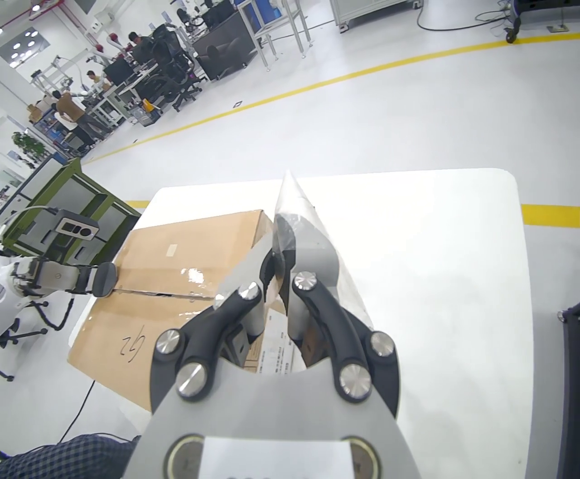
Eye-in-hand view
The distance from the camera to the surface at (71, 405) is 119.9 centimeters.
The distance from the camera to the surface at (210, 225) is 31.8 centimeters.
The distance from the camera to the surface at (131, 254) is 38.0 centimeters.
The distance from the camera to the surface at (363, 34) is 245.1 centimeters.
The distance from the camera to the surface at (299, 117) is 200.3 centimeters.
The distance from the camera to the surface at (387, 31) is 224.3 centimeters.
